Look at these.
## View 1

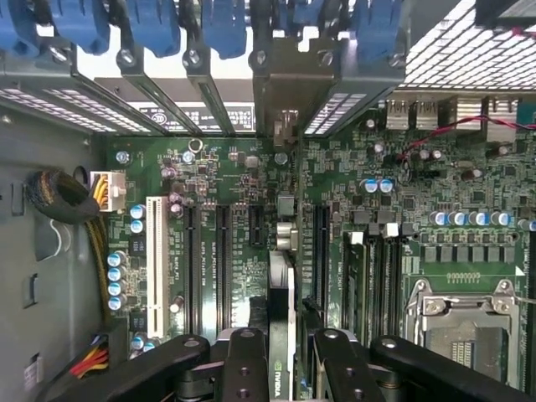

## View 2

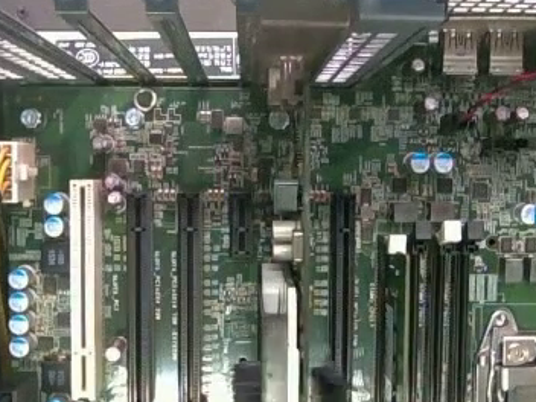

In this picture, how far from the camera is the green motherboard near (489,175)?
9.7 in.

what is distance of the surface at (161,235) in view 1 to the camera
7.8 in.

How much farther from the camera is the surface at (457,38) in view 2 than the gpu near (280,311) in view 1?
3.7 in.

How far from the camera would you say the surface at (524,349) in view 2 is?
9.6 in.

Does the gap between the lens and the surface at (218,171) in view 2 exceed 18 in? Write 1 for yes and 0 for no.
0

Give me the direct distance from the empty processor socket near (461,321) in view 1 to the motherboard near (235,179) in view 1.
6.8 in.

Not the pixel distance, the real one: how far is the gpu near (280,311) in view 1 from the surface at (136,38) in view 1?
4.2 in.

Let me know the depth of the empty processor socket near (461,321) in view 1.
8.3 in.

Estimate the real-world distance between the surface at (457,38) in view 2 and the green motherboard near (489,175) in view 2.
2.3 in.

